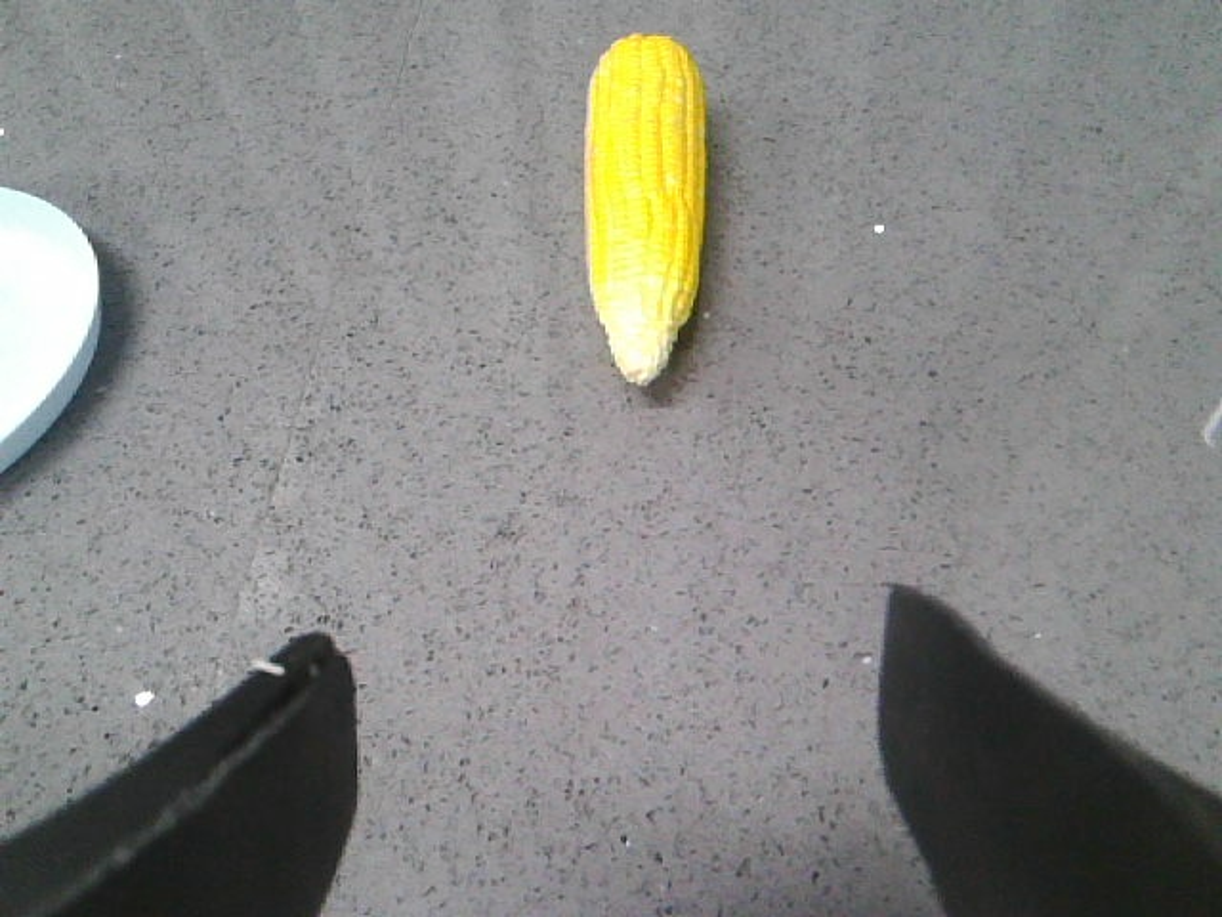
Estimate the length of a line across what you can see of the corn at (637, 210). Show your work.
Real size: about 4.5 cm
Opposite edges: (587, 210), (703, 210)
Size in pixels = 703 - 587 = 116 px
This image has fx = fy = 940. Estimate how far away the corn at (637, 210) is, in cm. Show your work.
Distance = focal length * real size / size in pixels = 940 * 4.5 / 116 = 36.5 cm
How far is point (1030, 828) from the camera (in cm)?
8.2
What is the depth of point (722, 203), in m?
0.415
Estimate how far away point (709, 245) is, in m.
0.399
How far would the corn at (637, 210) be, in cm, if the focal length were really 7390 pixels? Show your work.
Distance = focal length * real size / size in pixels = 7390 * 4.5 / 116 = 286.7 cm
